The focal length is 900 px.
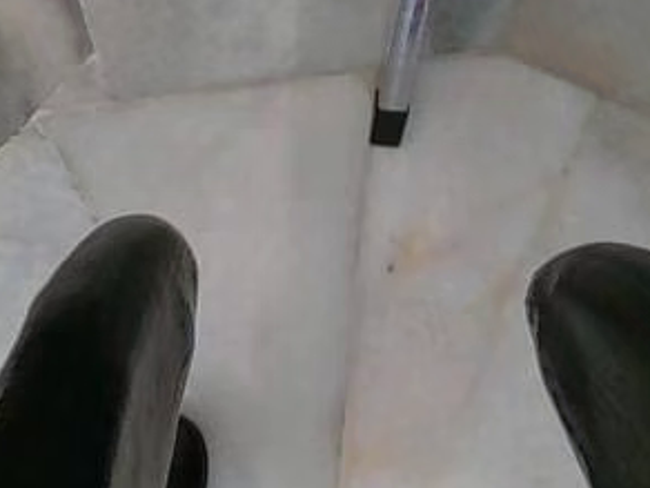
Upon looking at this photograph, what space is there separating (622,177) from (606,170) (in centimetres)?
1.2

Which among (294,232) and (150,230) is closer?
(150,230)

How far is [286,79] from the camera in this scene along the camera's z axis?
649 millimetres

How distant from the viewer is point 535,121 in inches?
26.06

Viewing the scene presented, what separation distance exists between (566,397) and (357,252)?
1.801ft

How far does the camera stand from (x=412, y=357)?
645 mm

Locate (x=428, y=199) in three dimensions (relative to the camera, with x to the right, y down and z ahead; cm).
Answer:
(7.3, -3.1, 65.2)

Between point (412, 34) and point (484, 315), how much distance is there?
201 millimetres

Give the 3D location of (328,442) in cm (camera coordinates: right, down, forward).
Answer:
(0.2, 14.2, 63.8)

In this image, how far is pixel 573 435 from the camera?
97 millimetres

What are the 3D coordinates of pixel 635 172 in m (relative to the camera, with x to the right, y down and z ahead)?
(0.220, -0.050, 0.667)

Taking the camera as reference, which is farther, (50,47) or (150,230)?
(50,47)

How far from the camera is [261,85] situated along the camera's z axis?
648mm

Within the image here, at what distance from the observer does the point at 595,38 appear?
0.669 meters

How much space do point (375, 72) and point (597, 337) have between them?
0.579 meters

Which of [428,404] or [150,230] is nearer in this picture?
[150,230]

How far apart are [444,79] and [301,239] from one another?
0.152 metres

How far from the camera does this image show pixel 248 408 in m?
0.636

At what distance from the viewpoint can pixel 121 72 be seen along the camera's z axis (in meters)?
0.642

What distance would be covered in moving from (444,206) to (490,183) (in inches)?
1.45

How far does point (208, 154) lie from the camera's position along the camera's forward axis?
643 mm
